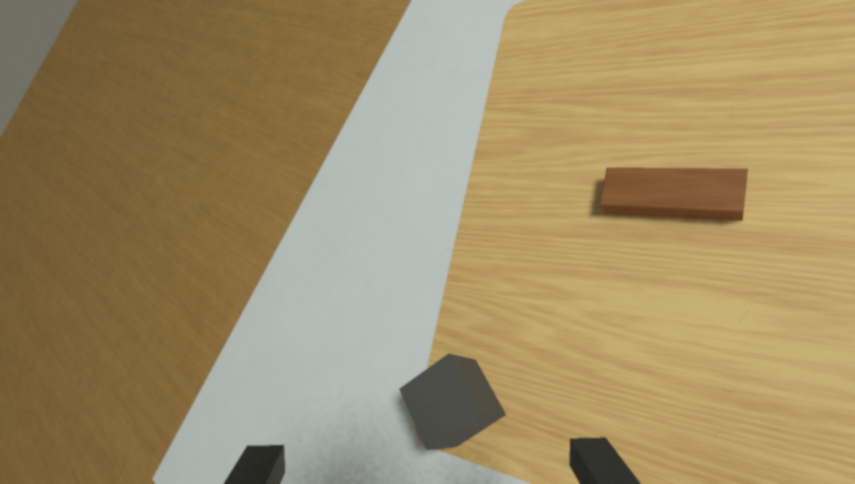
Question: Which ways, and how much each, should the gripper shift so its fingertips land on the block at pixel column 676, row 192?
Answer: Right 163 mm, up 81 mm and forward 163 mm

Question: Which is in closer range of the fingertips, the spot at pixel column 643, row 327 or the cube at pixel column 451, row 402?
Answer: The cube at pixel column 451, row 402

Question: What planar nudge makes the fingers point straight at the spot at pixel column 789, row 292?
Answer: Right 213 mm and up 24 mm

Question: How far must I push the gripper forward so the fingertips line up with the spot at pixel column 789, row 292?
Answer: 124 mm

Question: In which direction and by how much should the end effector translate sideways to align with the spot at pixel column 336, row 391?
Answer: Left 69 mm

